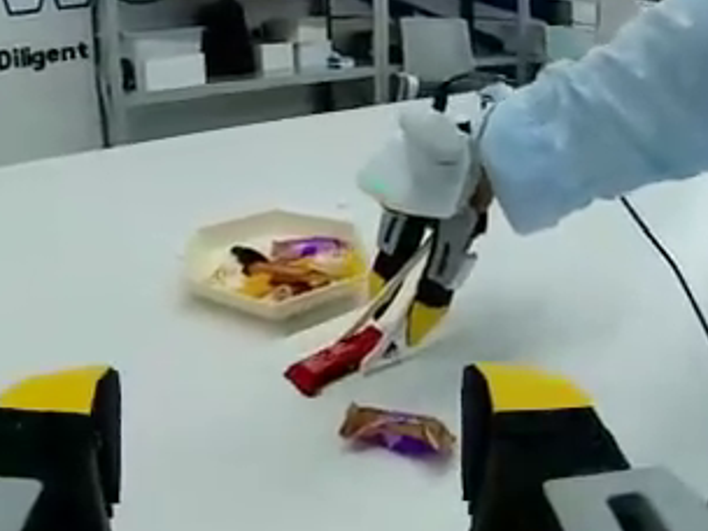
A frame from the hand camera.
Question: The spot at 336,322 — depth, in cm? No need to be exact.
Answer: 49 centimeters.

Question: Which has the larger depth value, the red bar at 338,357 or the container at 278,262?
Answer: The container.

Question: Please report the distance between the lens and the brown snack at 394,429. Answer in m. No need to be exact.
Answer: 0.34 meters.

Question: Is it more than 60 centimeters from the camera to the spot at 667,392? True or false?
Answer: False.

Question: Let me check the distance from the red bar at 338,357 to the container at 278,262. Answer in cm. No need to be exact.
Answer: 17 centimeters.

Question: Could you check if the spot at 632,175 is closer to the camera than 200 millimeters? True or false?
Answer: False.

